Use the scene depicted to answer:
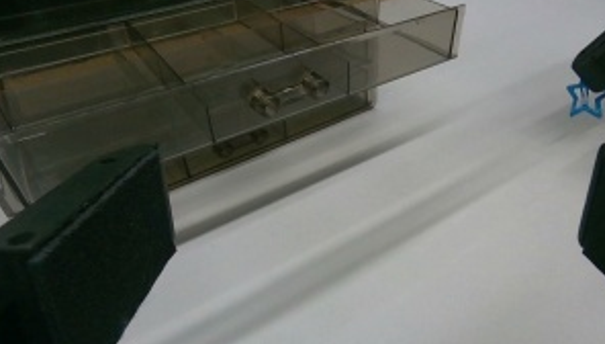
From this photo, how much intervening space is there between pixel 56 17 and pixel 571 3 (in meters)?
0.567

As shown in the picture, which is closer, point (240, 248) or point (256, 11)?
point (240, 248)

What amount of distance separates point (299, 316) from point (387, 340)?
0.135ft

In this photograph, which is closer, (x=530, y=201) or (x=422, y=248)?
(x=422, y=248)

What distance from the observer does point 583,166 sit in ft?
0.887

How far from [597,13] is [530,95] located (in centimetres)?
25.6

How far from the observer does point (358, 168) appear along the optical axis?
0.952ft

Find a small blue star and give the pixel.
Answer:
(587, 97)

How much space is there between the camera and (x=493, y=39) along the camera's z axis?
1.498 ft

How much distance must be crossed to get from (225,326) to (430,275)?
0.099m

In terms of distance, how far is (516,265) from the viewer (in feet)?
0.694

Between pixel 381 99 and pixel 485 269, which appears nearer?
pixel 485 269

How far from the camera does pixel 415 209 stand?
0.829 ft

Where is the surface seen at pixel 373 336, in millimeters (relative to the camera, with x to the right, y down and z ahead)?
(31, 71, 188)

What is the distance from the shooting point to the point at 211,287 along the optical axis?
0.221 m

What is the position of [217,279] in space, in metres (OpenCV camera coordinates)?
(-0.042, 0.053, 0.224)

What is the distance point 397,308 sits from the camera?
0.199 m

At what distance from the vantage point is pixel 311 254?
23.2cm
